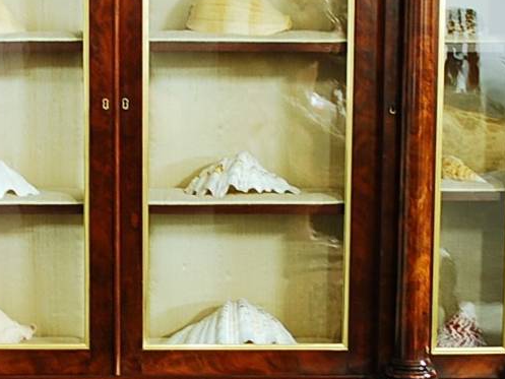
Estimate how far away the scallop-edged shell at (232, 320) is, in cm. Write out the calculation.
Opposite edges: (166, 338), (294, 336)
Real size ≈ 26.1 cm
Size in the image = sqrt((294 - 166)^2 + (338 - 336)^2) = 128 px
Focal length ≈ 1600 px
Distance = focal length * real size / size in the image = 1600 * 26.1 / 128 = 326.2 cm
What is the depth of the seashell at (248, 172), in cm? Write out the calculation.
Opposite edges: (183, 191), (295, 186)
Real size ≈ 22.8 cm
Size in the image = sqrt((295 - 183)^2 + (191 - 186)^2) = 112 px
Distance = focal length * real size / size in the image = 1600 * 22.8 / 112 = 325.7 cm
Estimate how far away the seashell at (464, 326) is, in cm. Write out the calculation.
Opposite edges: (436, 342), (487, 343)
Real size ≈ 10.2 cm
Size in the image = sqrt((487 - 436)^2 + (343 - 342)^2) = 51 px
Distance = focal length * real size / size in the image = 1600 * 10.2 / 51 = 320.0 cm
